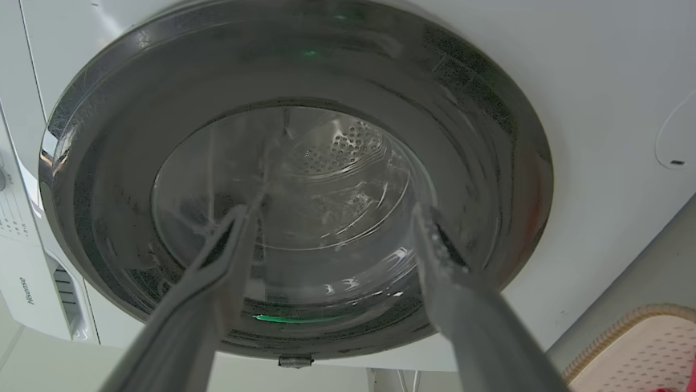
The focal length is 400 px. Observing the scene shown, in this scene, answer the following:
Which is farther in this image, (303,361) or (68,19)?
(303,361)

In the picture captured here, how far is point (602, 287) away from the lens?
1.875ft

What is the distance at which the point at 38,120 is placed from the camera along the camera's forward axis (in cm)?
35.7

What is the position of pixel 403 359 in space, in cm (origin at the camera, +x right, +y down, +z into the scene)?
(8.4, 25.1, 61.2)

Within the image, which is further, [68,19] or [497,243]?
[497,243]

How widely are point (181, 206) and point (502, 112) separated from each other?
0.33 meters

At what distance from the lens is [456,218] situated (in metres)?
0.39

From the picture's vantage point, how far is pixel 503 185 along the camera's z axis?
1.184 feet

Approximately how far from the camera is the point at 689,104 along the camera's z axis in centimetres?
39.3

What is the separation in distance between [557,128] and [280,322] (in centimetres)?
39.7

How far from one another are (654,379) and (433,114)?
0.42m

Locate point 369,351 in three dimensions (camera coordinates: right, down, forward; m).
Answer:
(0.028, 0.209, 0.534)

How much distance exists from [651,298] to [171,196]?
606 millimetres

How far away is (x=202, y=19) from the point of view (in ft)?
0.82

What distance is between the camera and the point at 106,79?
273 mm

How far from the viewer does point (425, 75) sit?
29.0cm

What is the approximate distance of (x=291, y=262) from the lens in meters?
0.53

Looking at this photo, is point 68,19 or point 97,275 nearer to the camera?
point 68,19

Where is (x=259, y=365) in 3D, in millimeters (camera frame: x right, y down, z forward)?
(-308, 590, 1357)

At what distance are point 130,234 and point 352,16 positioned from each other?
302 millimetres

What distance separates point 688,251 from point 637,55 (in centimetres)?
28.8
